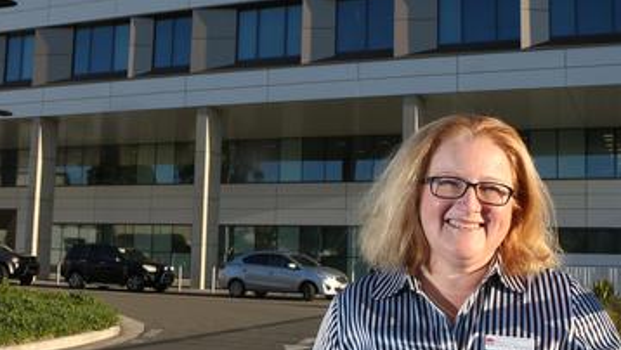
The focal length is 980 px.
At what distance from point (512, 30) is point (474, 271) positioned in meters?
28.4

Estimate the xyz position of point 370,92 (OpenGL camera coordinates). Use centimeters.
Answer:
(194, 267, -3159)

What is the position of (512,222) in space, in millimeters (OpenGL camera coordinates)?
(549, -129, -2665)

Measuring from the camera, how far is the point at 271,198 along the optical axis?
4005 cm

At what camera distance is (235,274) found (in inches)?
1256

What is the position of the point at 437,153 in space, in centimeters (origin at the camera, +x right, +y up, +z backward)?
(34, 6, -263)

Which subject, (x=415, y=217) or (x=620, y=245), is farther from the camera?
(x=620, y=245)

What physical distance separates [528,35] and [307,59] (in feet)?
24.7

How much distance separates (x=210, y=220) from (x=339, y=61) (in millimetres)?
7997

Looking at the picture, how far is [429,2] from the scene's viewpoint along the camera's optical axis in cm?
3102

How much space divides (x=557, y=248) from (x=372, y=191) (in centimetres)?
59

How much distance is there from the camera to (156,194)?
43.1 m

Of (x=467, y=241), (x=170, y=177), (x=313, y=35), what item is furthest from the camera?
(x=170, y=177)

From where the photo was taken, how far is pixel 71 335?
15.7 meters

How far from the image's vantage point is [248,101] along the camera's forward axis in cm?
3389

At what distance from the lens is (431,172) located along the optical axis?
8.63ft

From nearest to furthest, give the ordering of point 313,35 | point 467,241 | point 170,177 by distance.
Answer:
point 467,241 < point 313,35 < point 170,177

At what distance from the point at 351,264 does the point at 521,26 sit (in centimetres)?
1252

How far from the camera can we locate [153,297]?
3041 cm

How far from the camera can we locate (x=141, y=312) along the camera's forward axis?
23.0 meters

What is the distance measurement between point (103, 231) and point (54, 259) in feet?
11.5

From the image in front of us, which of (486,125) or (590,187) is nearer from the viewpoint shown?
(486,125)

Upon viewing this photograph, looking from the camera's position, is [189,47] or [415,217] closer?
[415,217]
